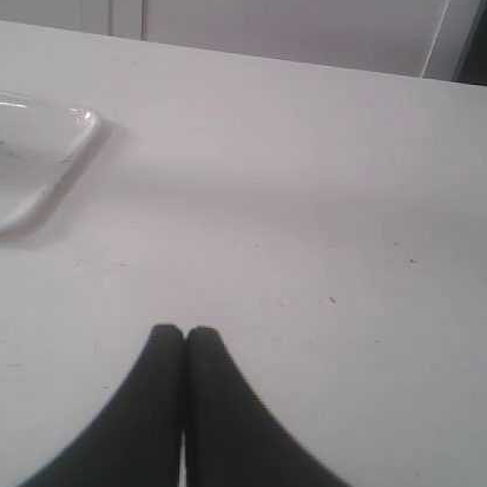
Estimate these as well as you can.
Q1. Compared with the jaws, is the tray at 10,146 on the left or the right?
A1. Relative to the gripper, the tray at 10,146 is on the left.

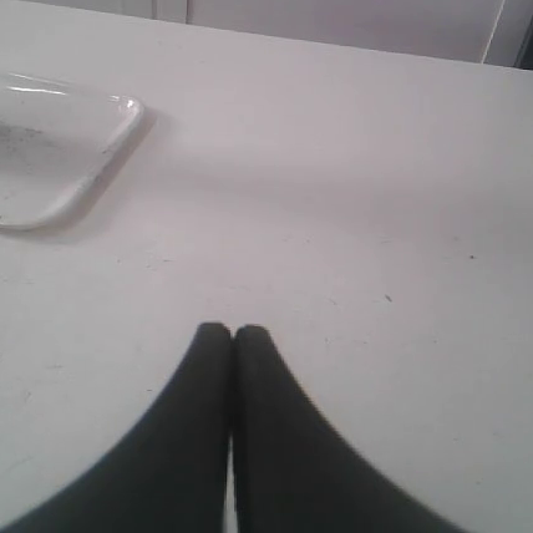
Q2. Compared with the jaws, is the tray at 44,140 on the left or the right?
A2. Relative to the gripper, the tray at 44,140 is on the left.

